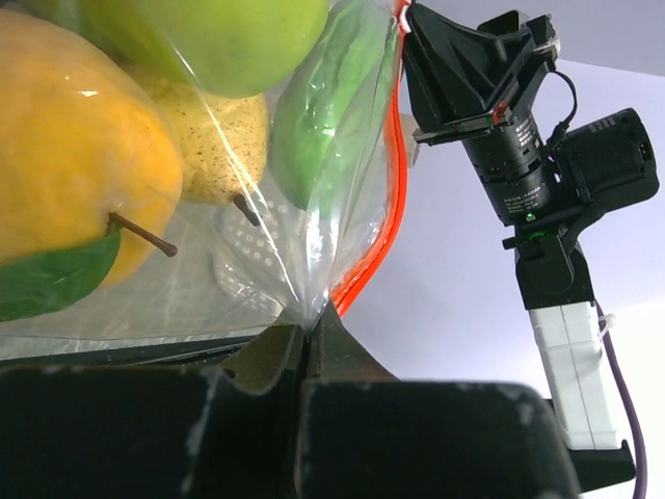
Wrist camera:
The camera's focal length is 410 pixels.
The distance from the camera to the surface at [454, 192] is 85.4 centimeters.
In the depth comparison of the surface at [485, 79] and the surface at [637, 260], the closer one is the surface at [485, 79].
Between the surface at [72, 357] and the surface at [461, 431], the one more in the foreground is the surface at [461, 431].
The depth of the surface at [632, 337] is 74.4 centimeters.
